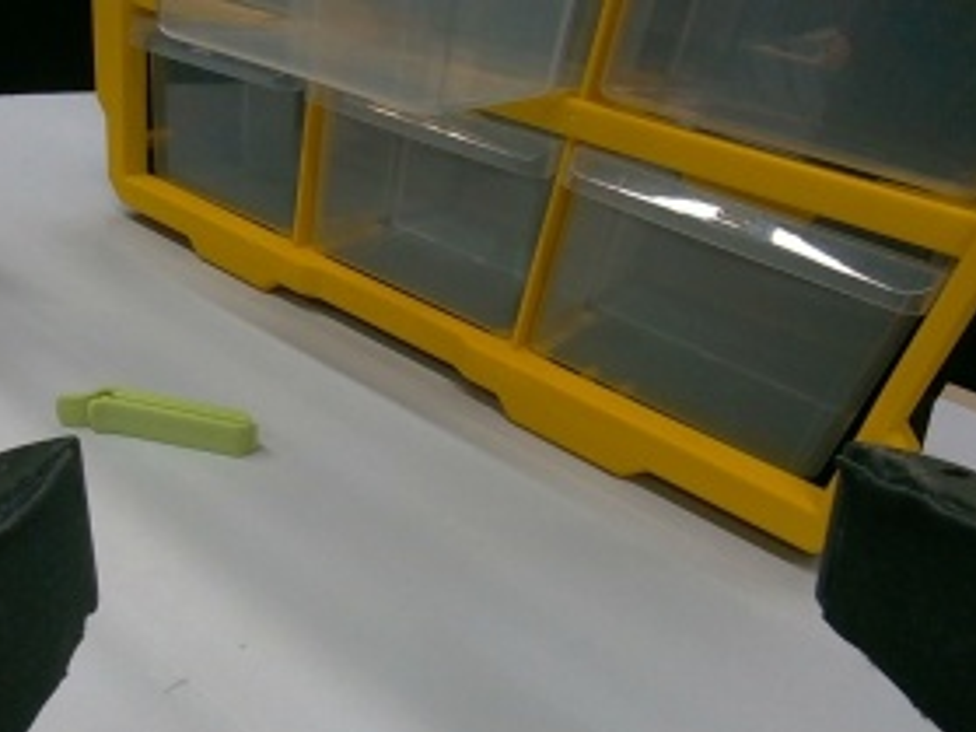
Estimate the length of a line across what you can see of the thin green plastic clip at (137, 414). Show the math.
Physical size ≈ 6.9 cm
Opposite edges: (57, 401), (257, 435)
Size in the image = √((257 - 57)² + (435 - 401)²) = 203 px
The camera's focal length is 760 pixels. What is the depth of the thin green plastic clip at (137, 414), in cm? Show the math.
Distance = focal length × physical size / size in the image = 760 × 6.9 / 203 = 25.8 cm
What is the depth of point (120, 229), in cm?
41.0
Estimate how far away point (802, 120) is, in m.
0.217
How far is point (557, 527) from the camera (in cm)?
25.5
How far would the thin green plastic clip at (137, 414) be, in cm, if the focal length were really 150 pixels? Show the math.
Distance = focal length × physical size / size in the image = 150 × 6.9 / 203 = 5.1 cm
